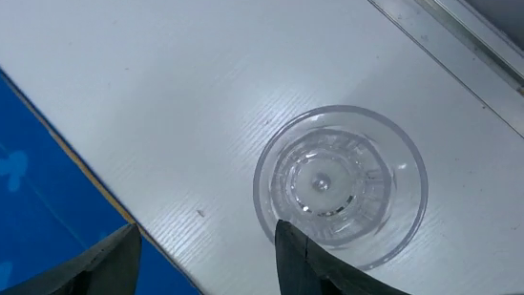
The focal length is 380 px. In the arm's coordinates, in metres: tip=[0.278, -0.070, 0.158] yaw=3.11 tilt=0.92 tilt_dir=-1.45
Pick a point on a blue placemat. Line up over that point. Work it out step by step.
Blue placemat: pixel (10, 204)
Spot straight below the gripper: (249, 215)
Gap right in the image ≈ -0.200 m
Gap up in the image ≈ 0.009 m
Image right, in the arm's axes = (cos(yaw), sin(yaw)) = (cos(3.11), sin(3.11)) = (-1.000, 0.032)
Image up, in the arm's axes = (-sin(yaw), cos(yaw)) = (-0.032, -1.000)
Move = gap right × image right + gap up × image up = -0.200 × (-1.000, 0.032) + 0.009 × (-0.032, -1.000) = (0.200, -0.015) m
Goal = tip + move = (0.278, -0.070) + (0.200, -0.015) = (0.478, -0.085) m
Distance to move = √(0.200² + (-0.015)²) = 0.201 m
Lined up already (within 0.02 m)? 0.201 ≥ 0.02, so no
